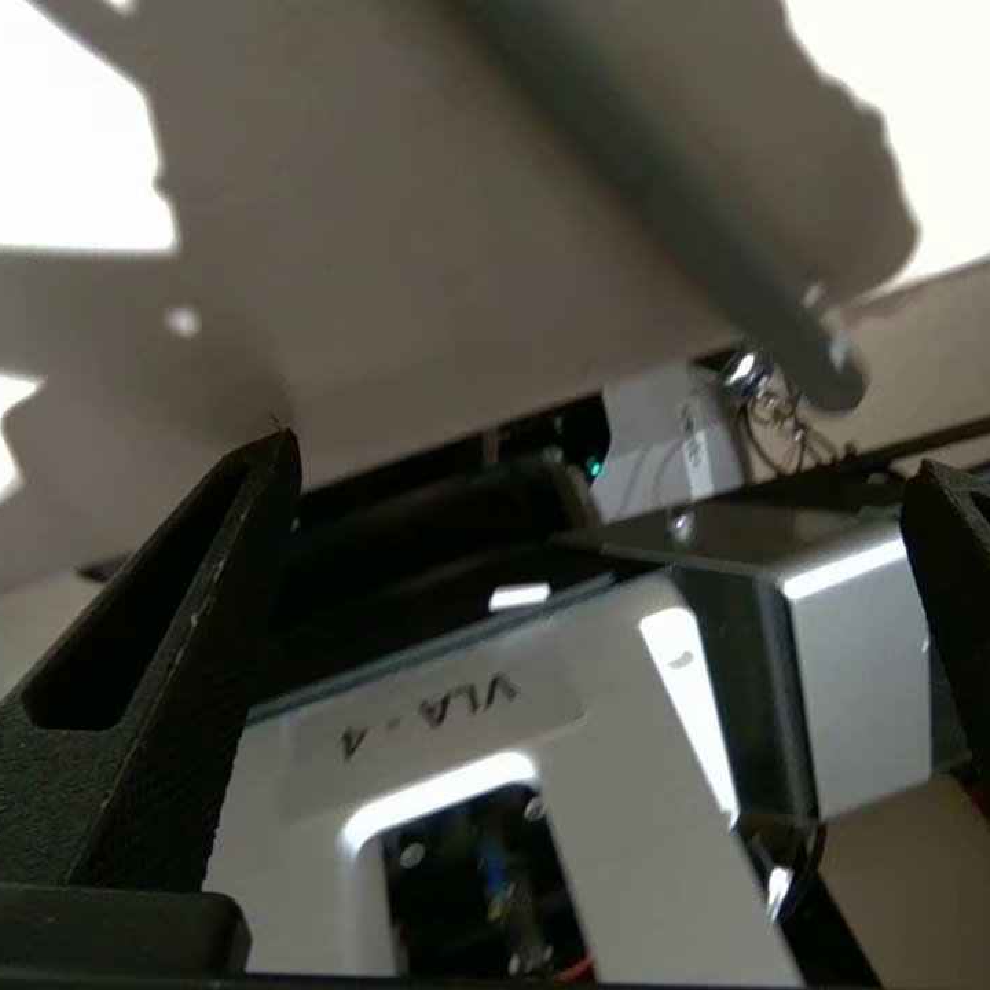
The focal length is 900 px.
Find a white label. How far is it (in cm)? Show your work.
Pixel: (425, 719)
Opposite edges: (289, 769), (567, 670)
Span in the image = √((567 − 289)² + (769 − 670)²) = 295 px
Actual span ≈ 9.9 cm
Depth = focal length × actual span ÷ span in the image = 900 × 9.9 ÷ 295 = 30.2 cm
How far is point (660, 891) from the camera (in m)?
0.227
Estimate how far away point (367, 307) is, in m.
0.118
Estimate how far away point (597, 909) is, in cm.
22.8
